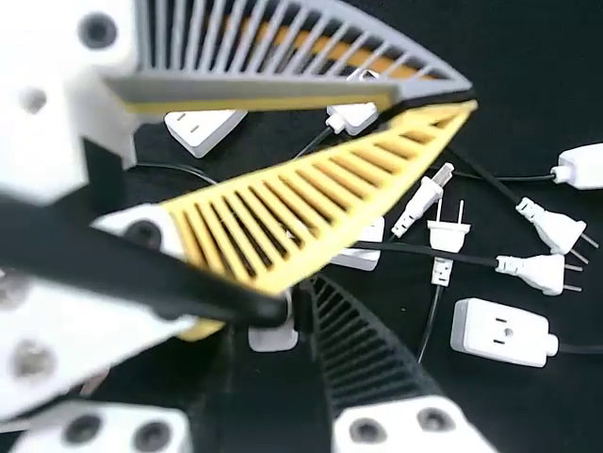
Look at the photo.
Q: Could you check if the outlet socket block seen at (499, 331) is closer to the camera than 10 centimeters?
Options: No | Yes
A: No
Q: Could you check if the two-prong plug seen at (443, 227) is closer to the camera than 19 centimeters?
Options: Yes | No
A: No
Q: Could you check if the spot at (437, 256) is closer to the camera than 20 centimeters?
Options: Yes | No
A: No
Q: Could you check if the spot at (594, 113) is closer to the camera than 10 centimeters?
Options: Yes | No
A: No
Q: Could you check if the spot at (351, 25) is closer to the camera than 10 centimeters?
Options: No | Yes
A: Yes
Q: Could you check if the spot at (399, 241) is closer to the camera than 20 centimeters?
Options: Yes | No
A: No
